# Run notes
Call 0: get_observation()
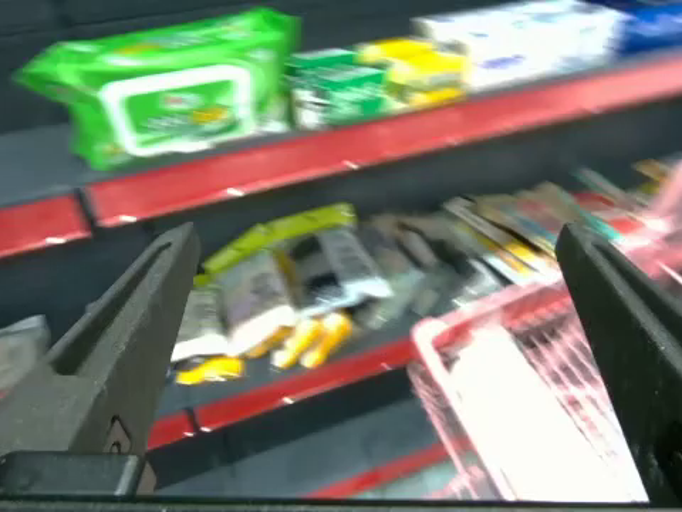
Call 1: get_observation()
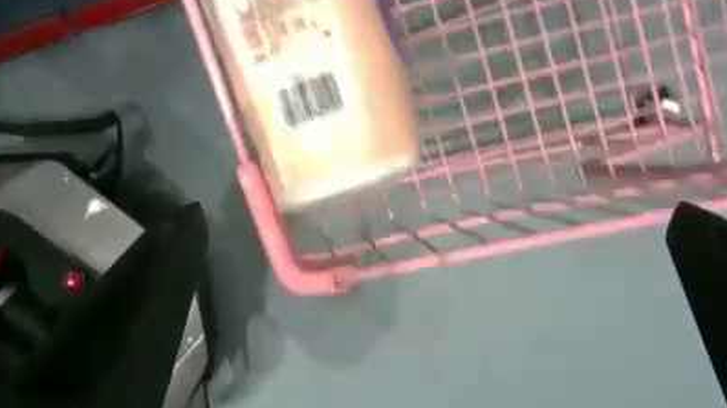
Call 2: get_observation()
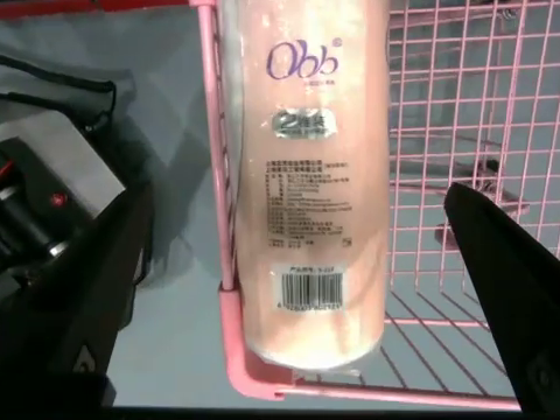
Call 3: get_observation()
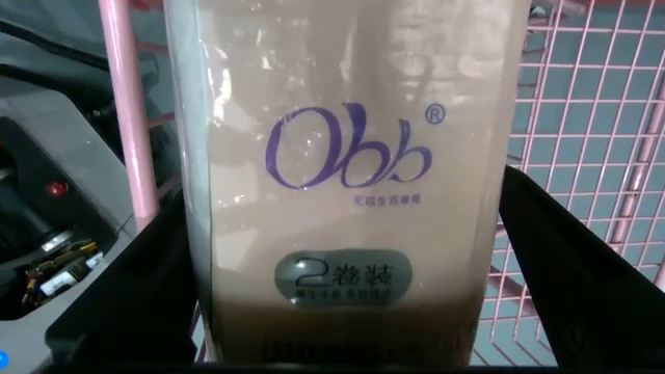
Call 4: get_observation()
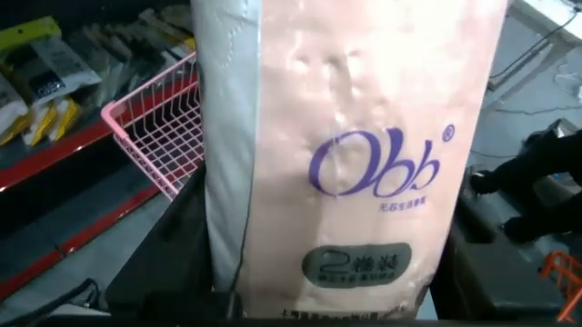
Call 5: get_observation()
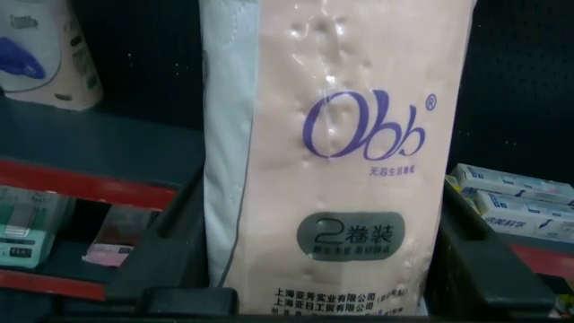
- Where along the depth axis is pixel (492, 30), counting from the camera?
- In camera coordinates, pixel (492, 30) has a depth of 540 millimetres.
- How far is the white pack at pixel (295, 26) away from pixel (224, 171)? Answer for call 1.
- A straight line from the white pack at pixel (295, 26) to pixel (224, 171) would be 786 millimetres long.
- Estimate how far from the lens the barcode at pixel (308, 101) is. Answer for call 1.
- The distance from the camera to the barcode at pixel (308, 101) is 286 millimetres.
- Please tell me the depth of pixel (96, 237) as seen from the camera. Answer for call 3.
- Looking through the camera, pixel (96, 237) is about 625 millimetres away.
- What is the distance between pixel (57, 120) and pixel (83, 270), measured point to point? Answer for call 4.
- Between pixel (57, 120) and pixel (83, 270), the distance is 591 millimetres.
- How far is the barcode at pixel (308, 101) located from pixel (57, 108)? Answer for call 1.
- The barcode at pixel (308, 101) and pixel (57, 108) are 887 millimetres apart.
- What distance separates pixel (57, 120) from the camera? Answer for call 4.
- Measured from the camera, pixel (57, 120) is 706 millimetres away.
